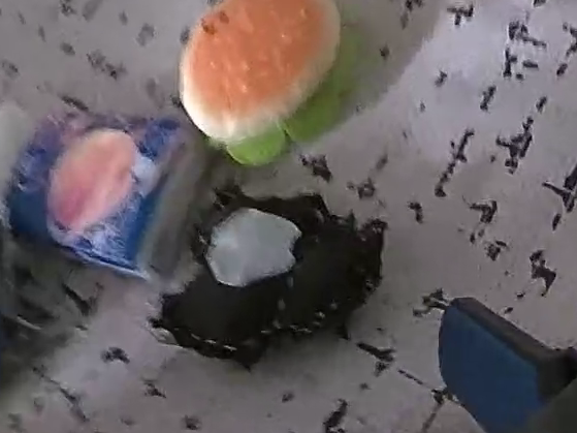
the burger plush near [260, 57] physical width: 5.6 centimeters
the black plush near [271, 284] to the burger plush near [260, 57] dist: 6.8 centimeters
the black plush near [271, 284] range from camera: 19.8 centimeters
